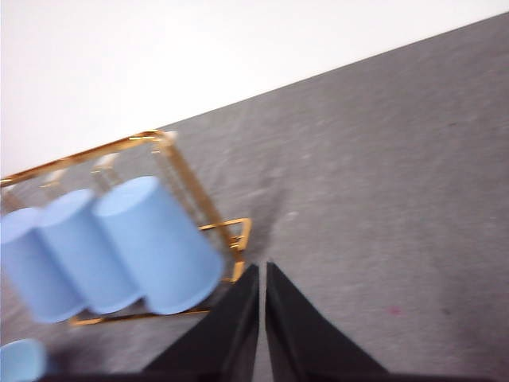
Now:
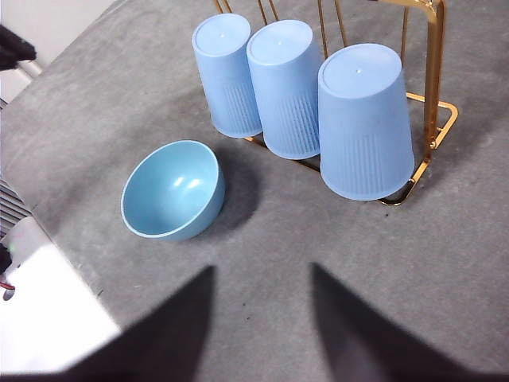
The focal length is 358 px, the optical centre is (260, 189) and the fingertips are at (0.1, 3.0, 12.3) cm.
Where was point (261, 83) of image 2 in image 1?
[59, 242]
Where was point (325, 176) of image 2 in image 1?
[155, 304]
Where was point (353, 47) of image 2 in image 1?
[122, 184]
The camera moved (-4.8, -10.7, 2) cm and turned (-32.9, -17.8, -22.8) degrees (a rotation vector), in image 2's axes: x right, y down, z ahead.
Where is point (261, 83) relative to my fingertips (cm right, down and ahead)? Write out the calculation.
In image 1: (59, 242)
Lens distortion: small
Without the rotation = (59, 242) rotated by (32.9, 17.8, 22.8) degrees = (207, -29)
Disparity in y = -29 − 83 = -112 px
Pixels from centre = -29 − 189 = -218 px
Depth = (focal length × move down − pixels from centre × move ahead) ÷ disparity = (358 × (-10.7) − (-218) × 2) ÷ (-112) = (-3830.6 − (-436)) ÷ (-112) = -3394.6 ÷ (-112) = 30.3 cm
Right of the camera = (x − centre x) × depth ÷ focal length = (261 − 260) × 30.3 ÷ 358 = 0.1 cm
Down from the camera = (y − centre y) × depth ÷ focal length = (83 − 189) × 30.3 ÷ 358 = -9.0 cm
Offset = (right, down, depth) − fingertips = (0.1, -9.0, 30.3) − (0.1, 3.0, 12.3) = (0.0, -12.0, 18.0) cm
If I closed now, would that point be between the fingertips? no
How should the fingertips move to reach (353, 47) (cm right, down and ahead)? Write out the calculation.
In image 1: (122, 184)
Lens distortion: small
Without the rotation = (122, 184) rotated by (32.9, 17.8, 22.8) degrees = (283, -80)
Disparity in y = -80 − 47 = -127 px
Pixels from centre = -80 − 189 = -269 px
Depth = (focal length × move down − pixels from centre × move ahead) ÷ disparity = (358 × (-10.7) − (-269) × 2) ÷ (-127) = (-3830.6 − (-538)) ÷ (-127) = -3292.6 ÷ (-127) = 25.9 cm
Right of the camera = (x − centre x) × depth ÷ focal length = (353 − 260) × 25.9 ÷ 358 = 6.7 cm
Down from the camera = (y − centre y) × depth ÷ focal length = (47 − 189) × 25.9 ÷ 358 = -10.3 cm
Offset = (right, down, depth) − fingertips = (6.7, -10.3, 25.9) − (0.1, 3.0, 12.3) = (6.6, -13.3, 13.6) cm
If I closed now, would that point be between the fingertips? no
